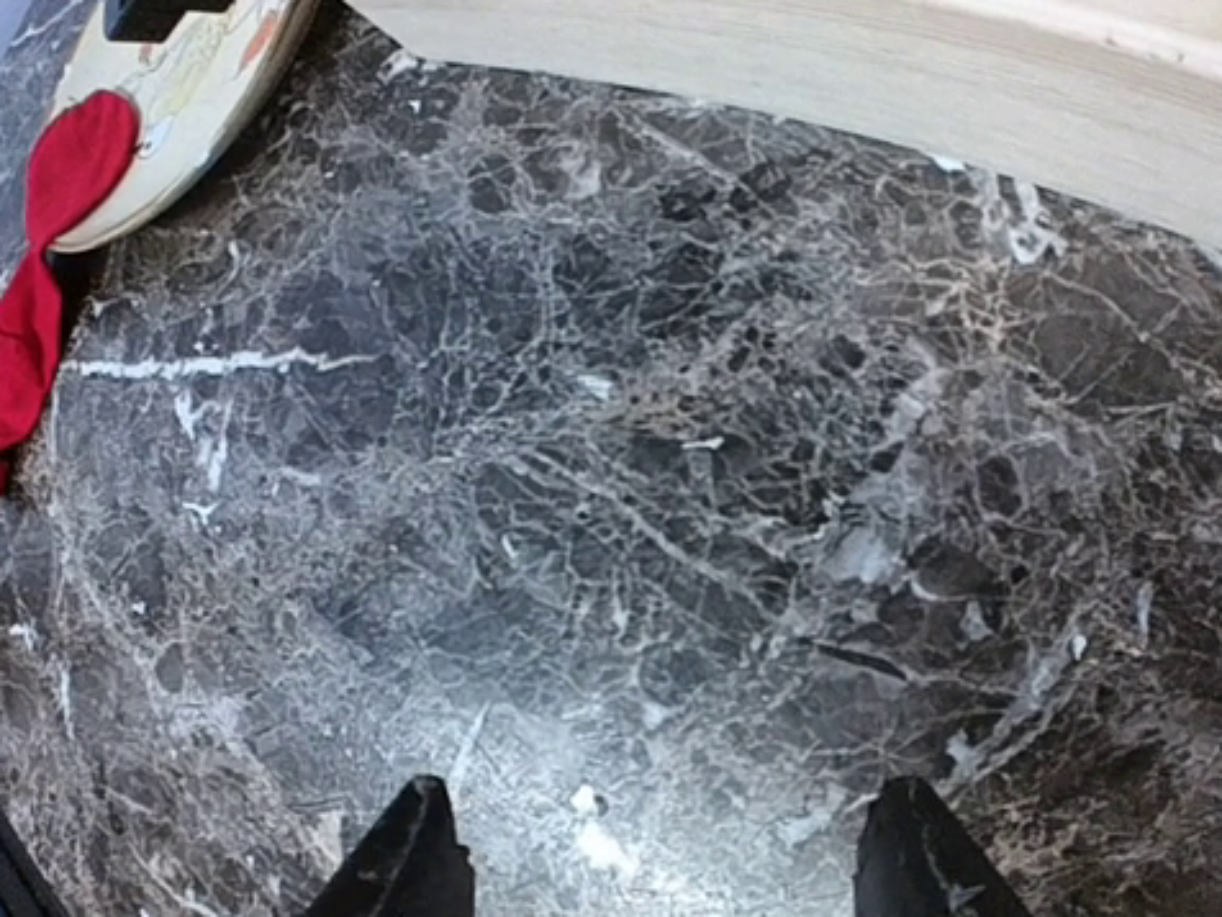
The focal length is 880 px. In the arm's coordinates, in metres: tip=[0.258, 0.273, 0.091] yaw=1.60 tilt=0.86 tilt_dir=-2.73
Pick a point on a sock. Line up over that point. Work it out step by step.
Sock: pixel (86, 150)
Going straight down, the gripper lands at: (849, 753)
Error right in the picture: about -0.292 m
Error up in the picture: about 0.218 m
Picture right, in the arm's axes = (cos(yaw), sin(yaw)) = (cos(1.60), sin(1.60)) = (-0.029, 1.000)
Picture up, in the arm's axes = (-sin(yaw), cos(yaw)) = (-1.000, -0.029)
Move = error right * picture right + error up * picture up = -0.292 * (-0.029, 1.000) + 0.218 * (-1.000, -0.029) = (-0.210, -0.298) m
Goal = tip + move = (0.258, 0.273) + (-0.210, -0.298) = (0.048, -0.025) m
Length of the move = sqrt((-0.210)^2 + (-0.298)^2) = 0.365 m
Already lined up (within 0.02 m)? 0.365 >= 0.02, so no
